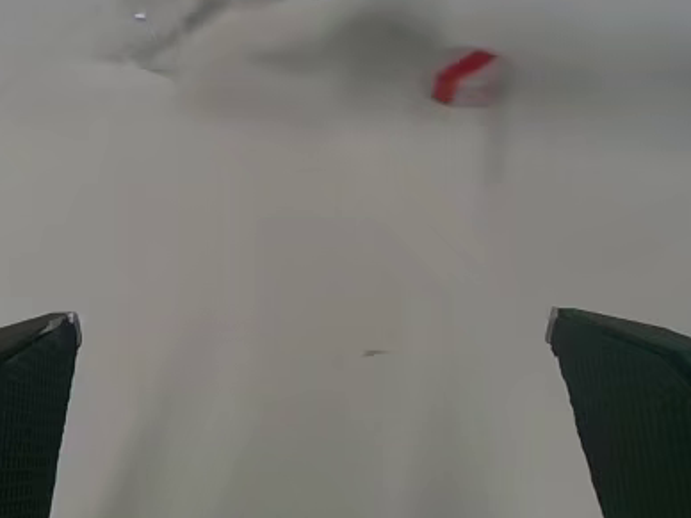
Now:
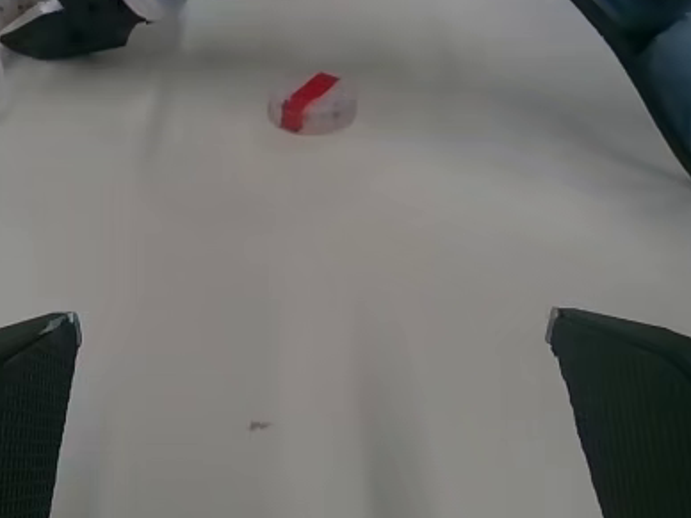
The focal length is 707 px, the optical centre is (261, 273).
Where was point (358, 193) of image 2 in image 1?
[502, 165]
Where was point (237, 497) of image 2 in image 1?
[350, 412]
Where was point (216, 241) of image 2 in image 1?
[359, 194]
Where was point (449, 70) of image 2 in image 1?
[613, 57]
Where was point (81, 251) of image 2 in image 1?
[235, 191]
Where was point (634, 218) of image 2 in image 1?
out of view
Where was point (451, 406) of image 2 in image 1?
hidden
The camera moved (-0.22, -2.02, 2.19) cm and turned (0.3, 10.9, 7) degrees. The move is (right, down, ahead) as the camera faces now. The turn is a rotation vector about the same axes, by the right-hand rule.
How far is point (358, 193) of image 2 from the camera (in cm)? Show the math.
In image 1: (502, 165)
Lens distortion: small
Without the rotation = (502, 165) rotated by (-0.3, -10.9, -7) degrees = (346, 154)
Disparity in y = 154 − 193 = -39 px
Pixels from centre = 154 − 273 = -119 px
Depth = (focal length × move down − pixels from centre × move ahead) ÷ disparity = (707 × (-2.02) − (-119) × 2.19) ÷ (-39) = (-1428.14 − (-260.61)) ÷ (-39) = -1167.53 ÷ (-39) = 29.9 cm
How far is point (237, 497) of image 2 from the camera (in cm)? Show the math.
In image 1: (350, 412)
Lens distortion: small
Without the rotation = (350, 412) rotated by (-0.3, -10.9, -7) degrees = (232, 411)
Disparity in y = 411 − 497 = -86 px
Pixels from centre = 411 − 273 = 138 px
Depth = (focal length × move down − pixels from centre × move ahead) ÷ disparity = (707 × (-2.02) − 138 × 2.19) ÷ (-86) = (-1428.14 − 302.22) ÷ (-86) = -1730.36 ÷ (-86) = 20.1 cm
